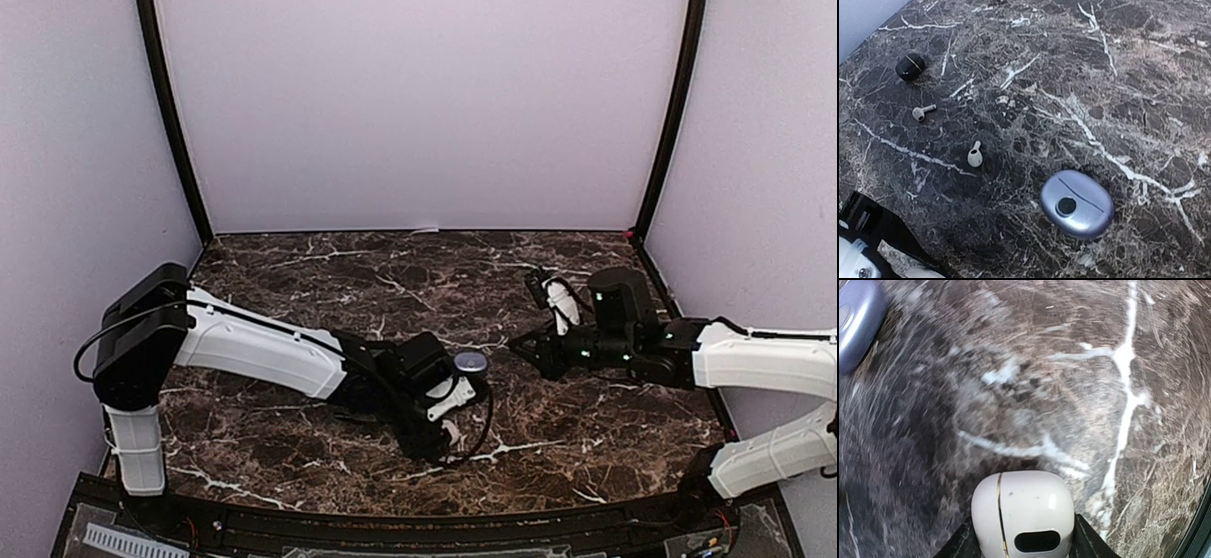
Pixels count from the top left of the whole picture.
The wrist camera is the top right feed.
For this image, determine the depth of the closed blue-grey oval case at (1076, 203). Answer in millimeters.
213 millimeters

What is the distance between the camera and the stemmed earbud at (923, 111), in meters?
0.365 meters

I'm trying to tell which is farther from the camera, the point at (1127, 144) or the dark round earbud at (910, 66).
The dark round earbud at (910, 66)

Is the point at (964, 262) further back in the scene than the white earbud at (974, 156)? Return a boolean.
False

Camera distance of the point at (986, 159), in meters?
0.296 meters

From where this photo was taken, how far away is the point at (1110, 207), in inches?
8.2 inches

